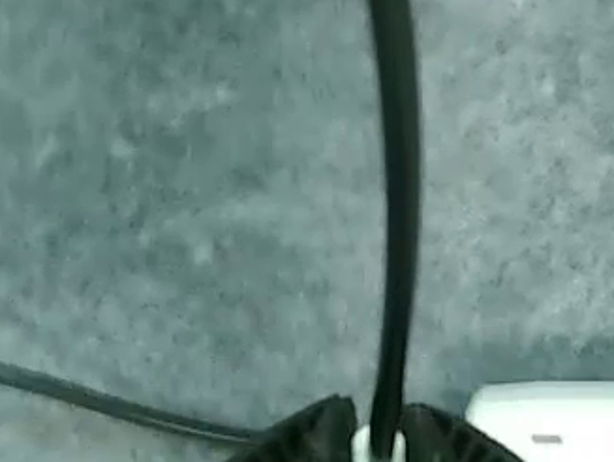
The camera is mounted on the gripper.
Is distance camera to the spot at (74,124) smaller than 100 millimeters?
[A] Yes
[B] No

B

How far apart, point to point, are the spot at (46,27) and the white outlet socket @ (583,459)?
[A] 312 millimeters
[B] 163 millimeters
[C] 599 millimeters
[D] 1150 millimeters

B

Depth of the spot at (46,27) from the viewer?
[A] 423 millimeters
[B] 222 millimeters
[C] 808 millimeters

B

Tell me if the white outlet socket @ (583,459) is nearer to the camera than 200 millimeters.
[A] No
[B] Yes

B

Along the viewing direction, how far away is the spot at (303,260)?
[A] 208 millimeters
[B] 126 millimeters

A

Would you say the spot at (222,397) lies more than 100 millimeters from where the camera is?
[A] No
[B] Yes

B

